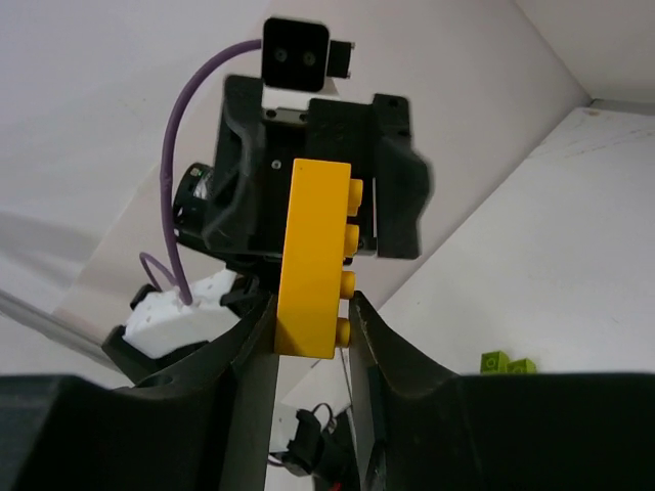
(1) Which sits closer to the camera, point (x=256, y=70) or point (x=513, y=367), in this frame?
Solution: point (x=513, y=367)
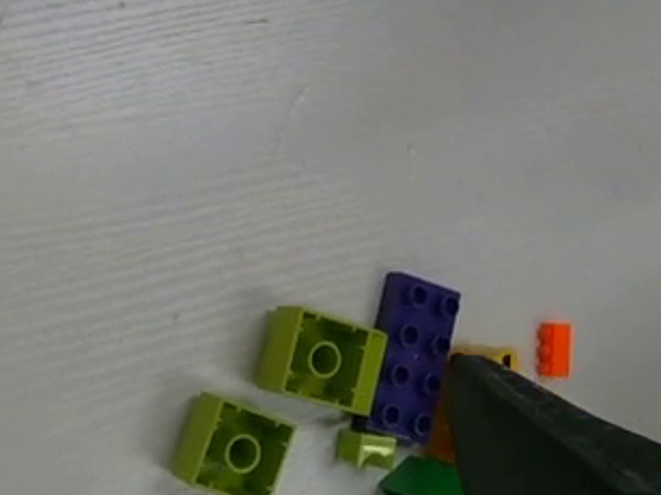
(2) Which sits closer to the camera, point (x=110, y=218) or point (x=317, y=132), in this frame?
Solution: point (x=110, y=218)
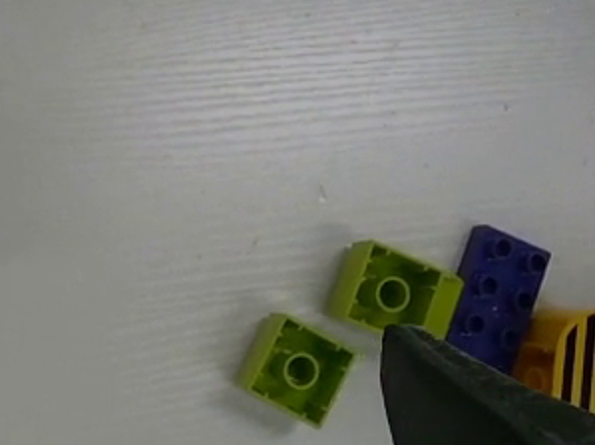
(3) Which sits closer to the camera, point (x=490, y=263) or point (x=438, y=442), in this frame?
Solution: point (x=438, y=442)
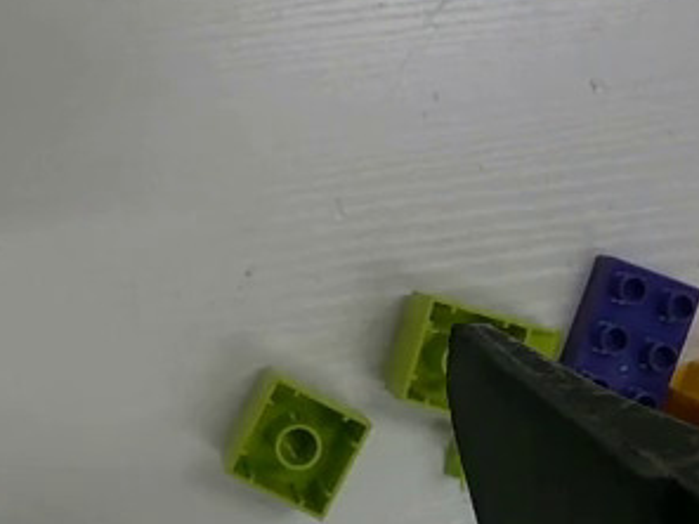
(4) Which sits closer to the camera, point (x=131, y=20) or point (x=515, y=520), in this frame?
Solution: point (x=515, y=520)
